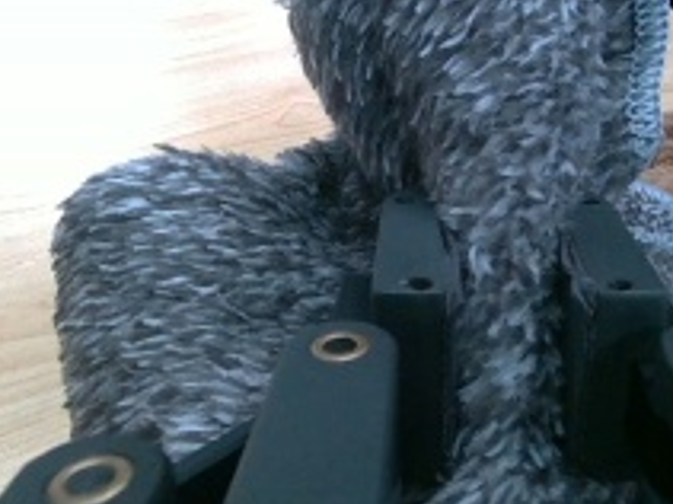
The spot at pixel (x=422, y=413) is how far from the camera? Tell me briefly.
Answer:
From where the picture was taken, the spot at pixel (x=422, y=413) is about 0.084 m away.
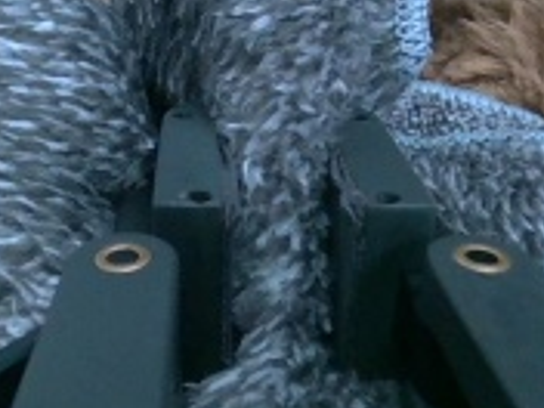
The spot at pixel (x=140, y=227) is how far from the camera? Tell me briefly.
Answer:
From where the picture was taken, the spot at pixel (x=140, y=227) is about 0.092 m away.
